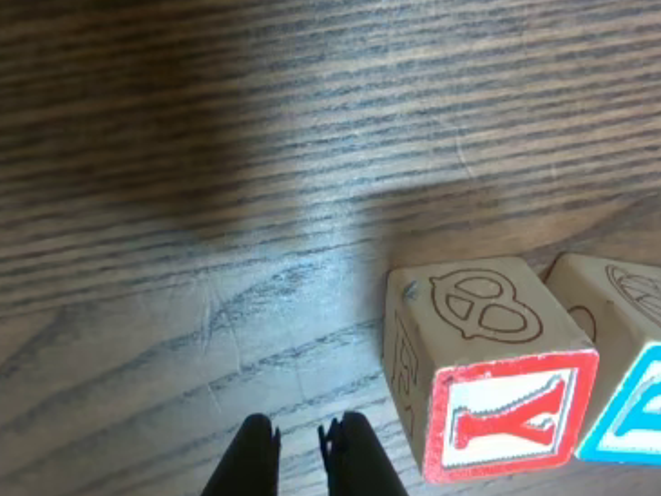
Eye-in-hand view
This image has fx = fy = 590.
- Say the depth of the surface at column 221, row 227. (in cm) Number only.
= 11.2
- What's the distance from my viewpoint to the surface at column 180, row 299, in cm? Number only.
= 11.9
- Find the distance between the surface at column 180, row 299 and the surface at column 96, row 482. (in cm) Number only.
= 5.9
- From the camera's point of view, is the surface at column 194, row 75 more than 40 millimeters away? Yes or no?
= yes
